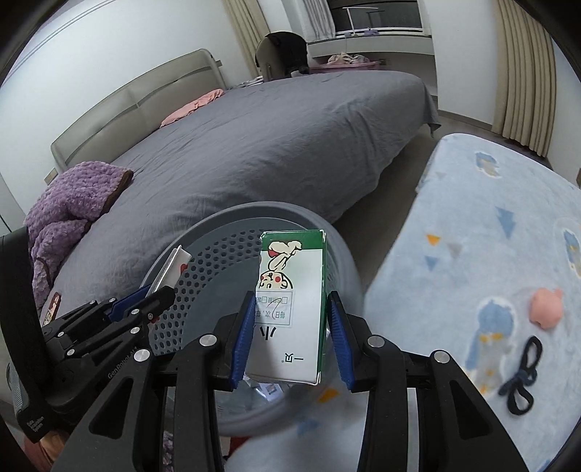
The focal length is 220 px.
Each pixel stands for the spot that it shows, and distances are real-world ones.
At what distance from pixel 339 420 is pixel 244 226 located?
25.6cm

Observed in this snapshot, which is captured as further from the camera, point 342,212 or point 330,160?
point 342,212

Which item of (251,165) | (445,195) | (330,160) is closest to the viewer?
(445,195)

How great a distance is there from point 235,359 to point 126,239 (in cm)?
37.7

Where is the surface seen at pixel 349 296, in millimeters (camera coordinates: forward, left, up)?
(162, -43, -37)

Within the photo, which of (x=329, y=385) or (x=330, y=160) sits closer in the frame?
(x=329, y=385)

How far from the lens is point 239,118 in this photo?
615 mm

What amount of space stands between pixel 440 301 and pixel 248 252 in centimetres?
26.5

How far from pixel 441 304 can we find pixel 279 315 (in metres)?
0.14

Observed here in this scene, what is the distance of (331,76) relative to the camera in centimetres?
85.3

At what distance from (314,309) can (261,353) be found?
1.35 inches

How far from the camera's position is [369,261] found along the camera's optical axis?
0.73 meters

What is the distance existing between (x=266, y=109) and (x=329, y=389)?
28.47 inches

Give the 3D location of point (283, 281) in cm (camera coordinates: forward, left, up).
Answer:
(11.2, 0.4, -1.7)

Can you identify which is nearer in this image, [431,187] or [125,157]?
[431,187]

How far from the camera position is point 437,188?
0.24 metres

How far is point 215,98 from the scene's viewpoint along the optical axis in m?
1.62

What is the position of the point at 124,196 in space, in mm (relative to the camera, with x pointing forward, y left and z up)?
(494, 481, 146)

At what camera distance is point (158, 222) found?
0.33m

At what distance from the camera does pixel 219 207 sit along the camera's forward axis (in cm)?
36.7

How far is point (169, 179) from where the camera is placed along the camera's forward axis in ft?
1.37

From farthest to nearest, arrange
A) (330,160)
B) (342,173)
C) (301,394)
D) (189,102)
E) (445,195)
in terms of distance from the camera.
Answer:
(189,102), (342,173), (330,160), (445,195), (301,394)

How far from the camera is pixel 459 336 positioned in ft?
0.43
